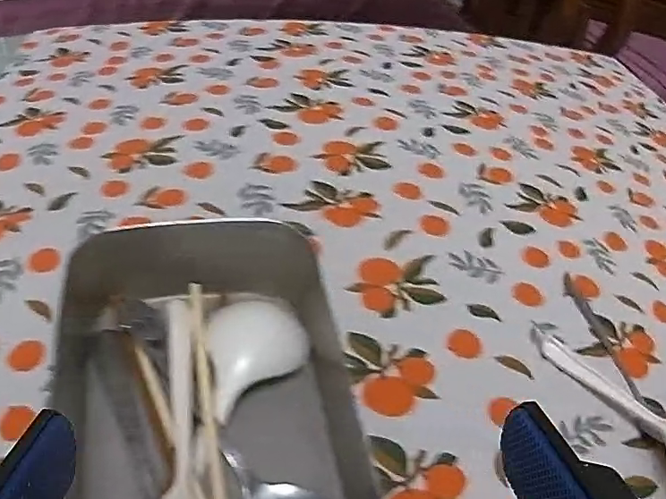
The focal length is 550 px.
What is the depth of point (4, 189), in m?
0.38
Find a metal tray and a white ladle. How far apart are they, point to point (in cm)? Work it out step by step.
Metal tray: pixel (298, 427), depth ≈ 25.7 cm
White ladle: pixel (253, 339), depth ≈ 26.9 cm
Difference across the image ≈ 4.7 cm
Depth difference = 26.9 − 25.7 = 1.2 cm
Straight-line distance = √(difference across the image² + depth difference²) = √(4.7² + 1.2²) = 4.9 cm
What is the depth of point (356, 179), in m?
0.41
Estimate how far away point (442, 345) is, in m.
0.30
